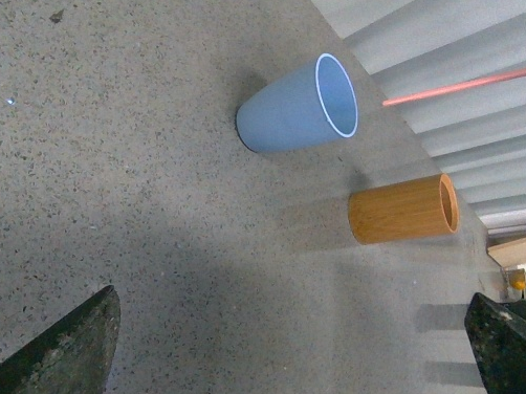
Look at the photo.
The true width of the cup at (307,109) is 68 mm.
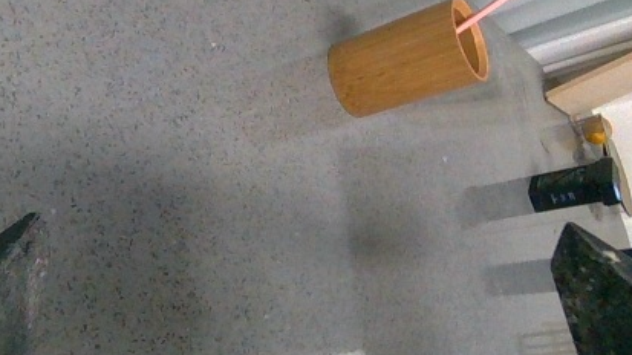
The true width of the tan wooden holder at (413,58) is 74 mm.
